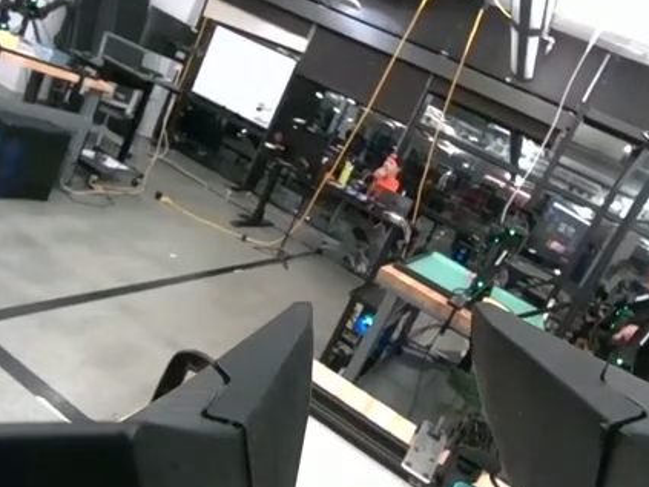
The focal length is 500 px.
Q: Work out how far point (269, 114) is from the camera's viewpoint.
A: 517 centimetres
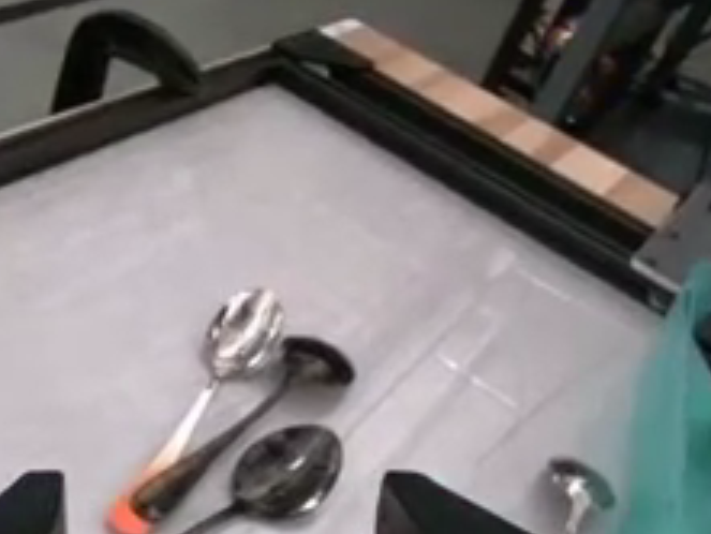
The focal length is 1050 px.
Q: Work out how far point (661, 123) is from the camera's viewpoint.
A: 286 centimetres
